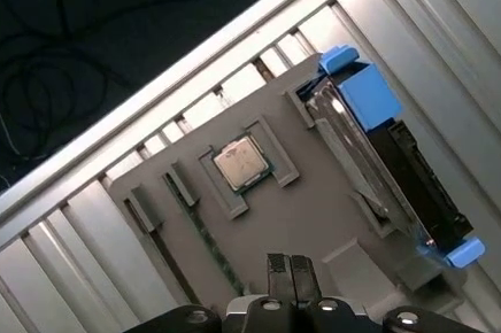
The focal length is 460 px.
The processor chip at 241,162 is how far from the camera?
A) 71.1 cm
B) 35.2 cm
B
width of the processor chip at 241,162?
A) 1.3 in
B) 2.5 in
A
